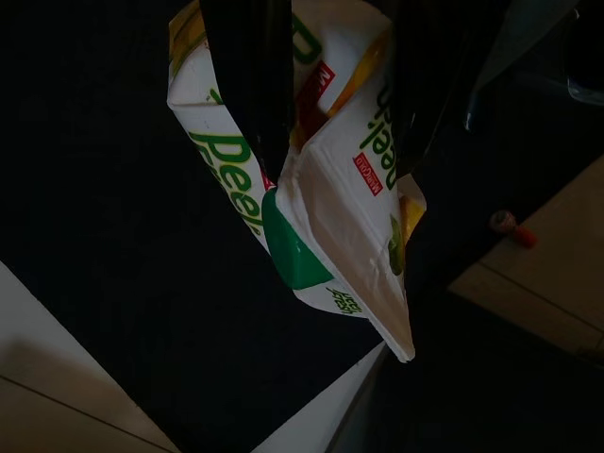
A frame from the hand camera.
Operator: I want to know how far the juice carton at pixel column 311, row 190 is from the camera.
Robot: It's roughly 8.2 centimeters from the lens.
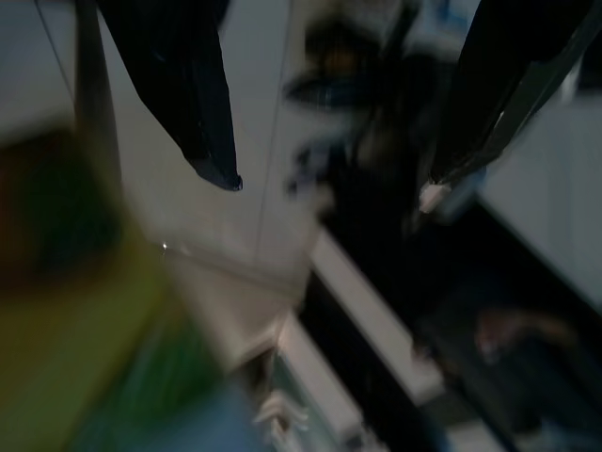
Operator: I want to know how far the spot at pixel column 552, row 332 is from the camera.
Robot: It's roughly 88.3 centimeters from the lens.
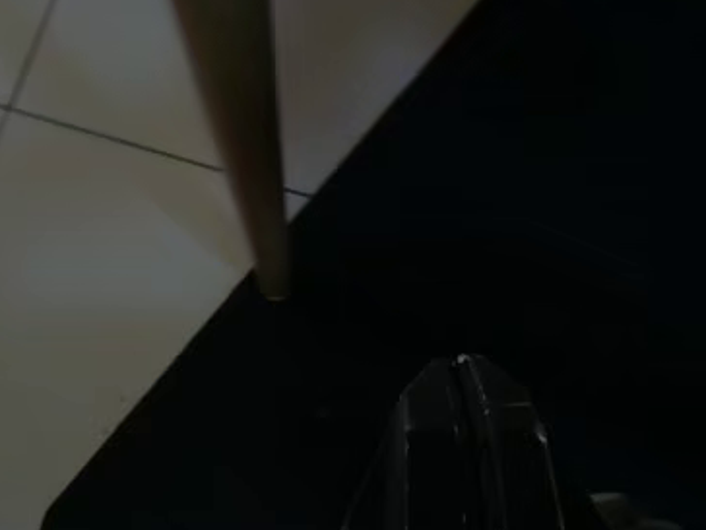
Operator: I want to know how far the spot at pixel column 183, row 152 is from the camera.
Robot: It's roughly 68.5 centimeters from the lens.
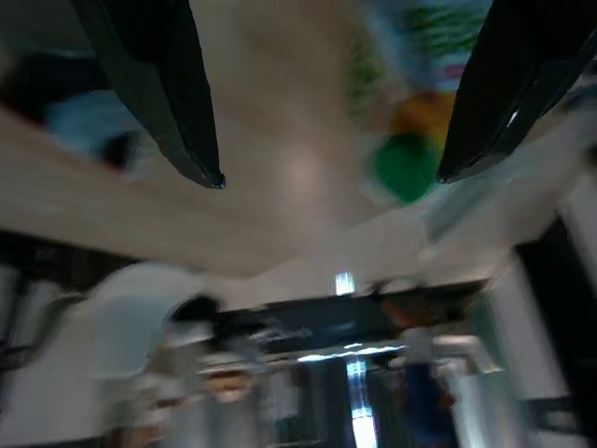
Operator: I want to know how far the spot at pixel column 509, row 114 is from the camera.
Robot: It's roughly 7.6 centimeters from the lens.
